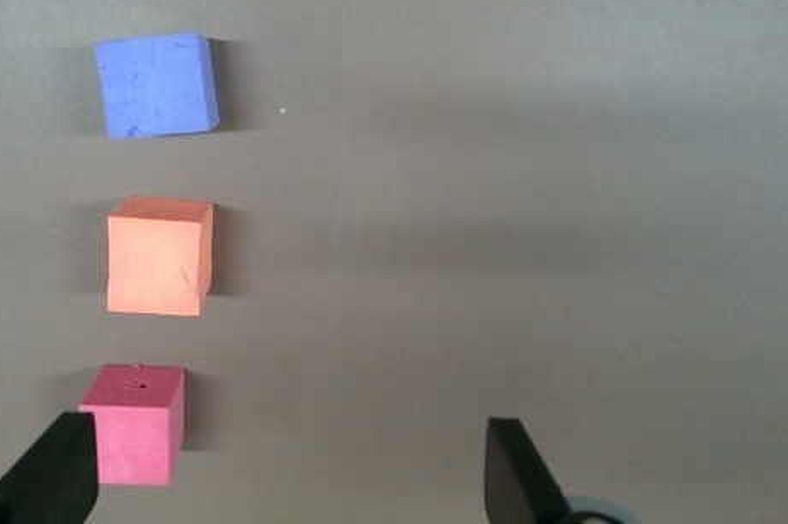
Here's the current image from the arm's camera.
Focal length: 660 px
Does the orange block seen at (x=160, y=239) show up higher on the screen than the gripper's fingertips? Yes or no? Yes.
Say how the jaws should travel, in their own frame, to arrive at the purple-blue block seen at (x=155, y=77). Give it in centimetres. Left: 9.7 centimeters, up: 11.8 centimeters and forward: 24.0 centimeters.
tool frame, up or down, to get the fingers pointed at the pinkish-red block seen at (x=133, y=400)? Down.
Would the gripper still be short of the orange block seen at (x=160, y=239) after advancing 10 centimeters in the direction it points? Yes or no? Yes.
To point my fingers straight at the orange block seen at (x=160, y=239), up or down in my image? Up.
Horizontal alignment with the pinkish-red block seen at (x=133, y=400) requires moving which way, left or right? Left.
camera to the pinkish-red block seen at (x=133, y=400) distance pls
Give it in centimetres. Approx. 44.6 centimeters.
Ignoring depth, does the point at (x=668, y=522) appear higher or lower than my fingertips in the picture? Lower.
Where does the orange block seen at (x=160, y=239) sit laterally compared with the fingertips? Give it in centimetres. Left: 9.9 centimeters.
